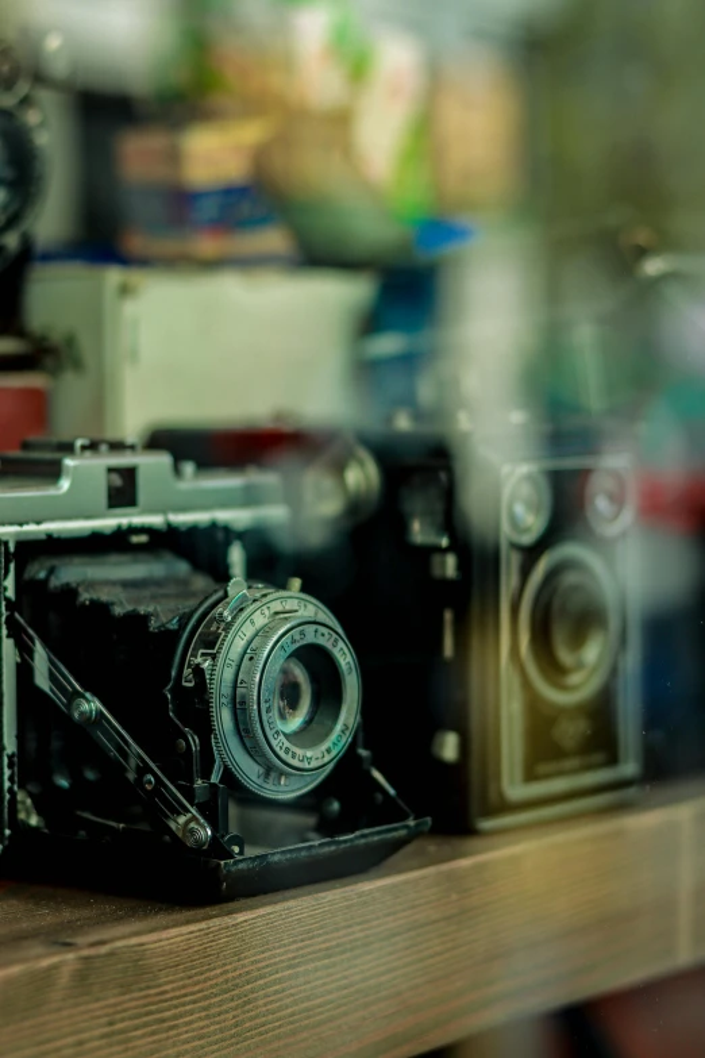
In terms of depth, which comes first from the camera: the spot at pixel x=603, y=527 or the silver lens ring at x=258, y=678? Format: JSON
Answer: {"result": "silver lens ring at x=258, y=678"}
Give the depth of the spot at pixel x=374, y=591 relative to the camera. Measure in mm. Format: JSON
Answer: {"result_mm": 725}
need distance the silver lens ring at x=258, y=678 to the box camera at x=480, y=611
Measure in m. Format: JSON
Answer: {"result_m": 0.096}
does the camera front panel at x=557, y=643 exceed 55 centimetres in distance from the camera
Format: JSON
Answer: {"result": true}
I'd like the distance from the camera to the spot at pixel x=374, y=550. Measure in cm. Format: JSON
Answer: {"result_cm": 72.5}
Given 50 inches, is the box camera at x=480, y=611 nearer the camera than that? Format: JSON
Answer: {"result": true}
